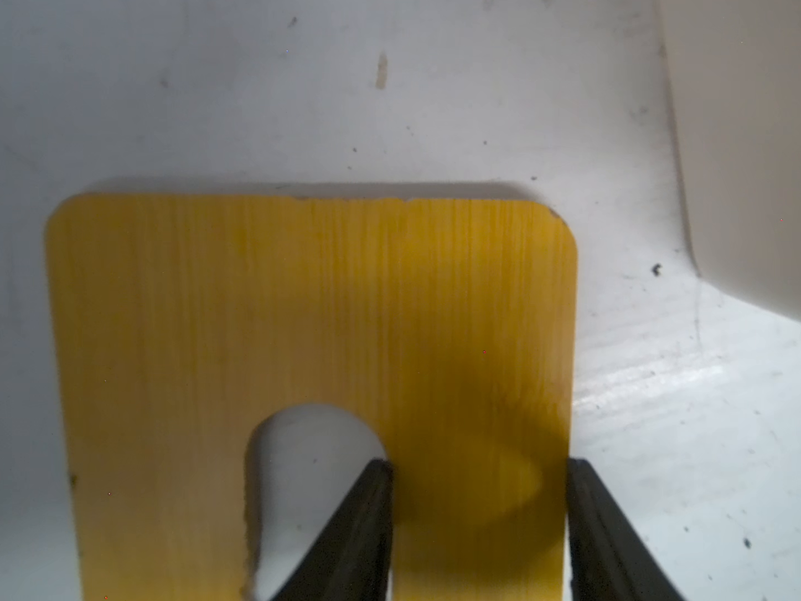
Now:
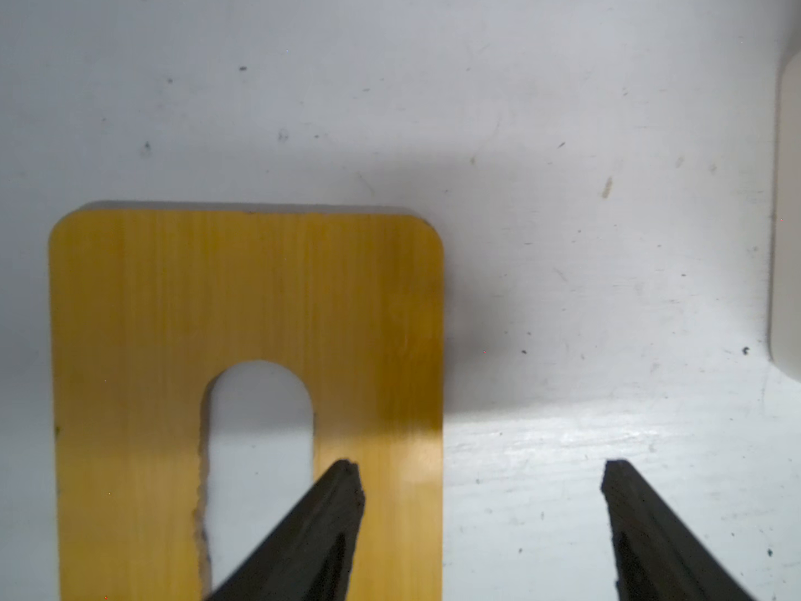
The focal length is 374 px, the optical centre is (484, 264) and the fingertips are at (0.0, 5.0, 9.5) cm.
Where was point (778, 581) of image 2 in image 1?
[765, 577]
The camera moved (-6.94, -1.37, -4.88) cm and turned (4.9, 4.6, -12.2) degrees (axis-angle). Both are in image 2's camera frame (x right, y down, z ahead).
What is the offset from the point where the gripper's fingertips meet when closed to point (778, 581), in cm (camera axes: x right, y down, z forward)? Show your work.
Match in image 1: (765, 577)
Lens distortion: small
Without the rotation = (765, 577) rotated by (-4.9, -4.6, 12.2) degrees = (666, 670)
Disparity in x = 666 - 778 = -112 px
Pixels from centre = 666 - 484 = 182 px
Depth = (focal length × move right - pixels from centre × move ahead) / disparity = (374 × (-6.94) - 182 × (-4.88)) / (-112) = (-2595.56 - (-888.16)) / (-112) = -1707.4 / (-112) = 15.2 cm
Right of the camera ≈ 12.0 cm
Down from the camera ≈ 12.1 cm
From the fingertips = (right, down, depth) - fingertips = (12.0, 12.1, 15.2) - (0.0, 5.0, 9.5) = (12.0, 7.1, 5.7) cm
Would the fingertips close on that exact spot? no
